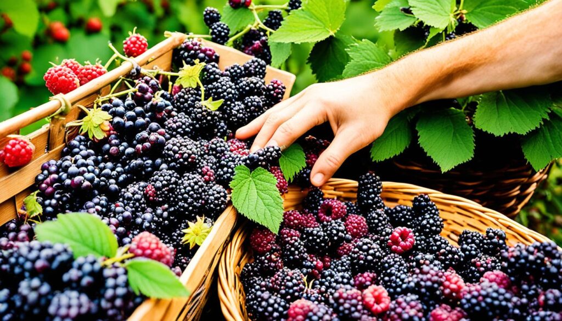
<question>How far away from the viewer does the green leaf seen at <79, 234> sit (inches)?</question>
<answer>13.6 inches</answer>
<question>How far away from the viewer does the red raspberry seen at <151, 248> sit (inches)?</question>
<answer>14.1 inches</answer>
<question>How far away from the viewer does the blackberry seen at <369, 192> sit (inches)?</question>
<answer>19.2 inches</answer>
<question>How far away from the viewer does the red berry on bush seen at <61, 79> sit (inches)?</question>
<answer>17.9 inches</answer>
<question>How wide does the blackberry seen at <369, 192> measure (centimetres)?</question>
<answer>2.1 centimetres</answer>
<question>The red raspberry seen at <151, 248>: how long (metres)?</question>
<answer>0.027 metres</answer>
